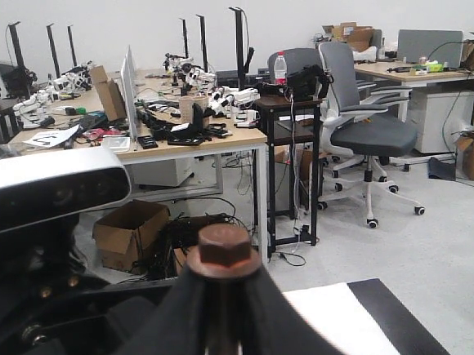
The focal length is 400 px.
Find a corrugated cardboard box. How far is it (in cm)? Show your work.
Pixel: (471, 146)
Opposite edges: (470, 133), (470, 179)
Apparent span = 179 - 133 = 46 px
Actual span ≈ 35.6 cm
Depth = focal length · actual span / apparent span = 400 · 35.6 / 46 = 309.6 cm
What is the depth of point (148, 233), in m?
2.18
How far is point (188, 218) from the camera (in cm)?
225.9
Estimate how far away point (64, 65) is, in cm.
436.4
